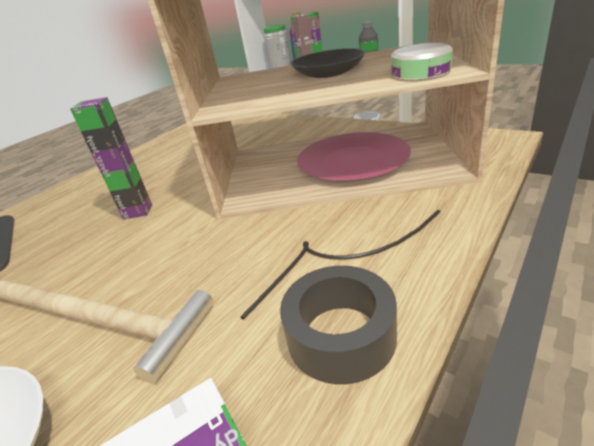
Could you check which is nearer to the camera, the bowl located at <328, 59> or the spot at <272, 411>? spot at <272, 411>
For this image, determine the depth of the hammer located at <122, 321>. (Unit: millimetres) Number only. 441
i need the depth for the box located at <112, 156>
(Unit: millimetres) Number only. 626
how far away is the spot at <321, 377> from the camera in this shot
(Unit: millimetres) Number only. 359
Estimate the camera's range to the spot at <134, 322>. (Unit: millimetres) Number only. 434
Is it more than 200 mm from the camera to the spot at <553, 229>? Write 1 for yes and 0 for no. 1
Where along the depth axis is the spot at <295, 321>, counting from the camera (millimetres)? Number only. 366
